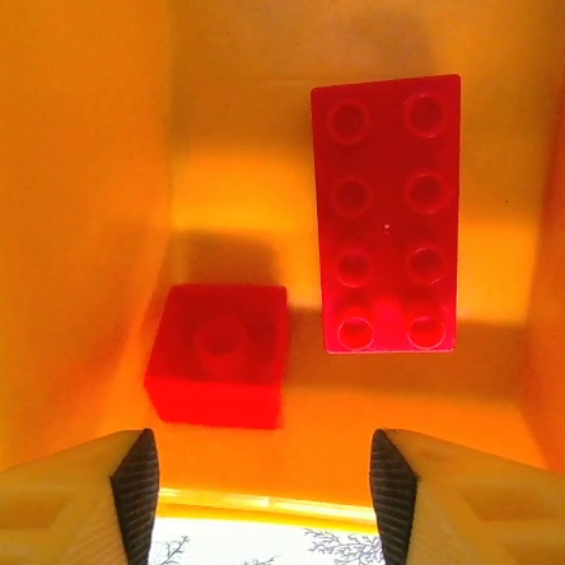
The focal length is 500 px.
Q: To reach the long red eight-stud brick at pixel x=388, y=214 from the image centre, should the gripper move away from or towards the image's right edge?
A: towards
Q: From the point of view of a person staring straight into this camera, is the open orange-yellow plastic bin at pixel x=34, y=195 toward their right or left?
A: right
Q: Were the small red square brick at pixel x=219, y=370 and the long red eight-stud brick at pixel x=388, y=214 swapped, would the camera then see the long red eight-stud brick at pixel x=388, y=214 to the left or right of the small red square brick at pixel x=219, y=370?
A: left
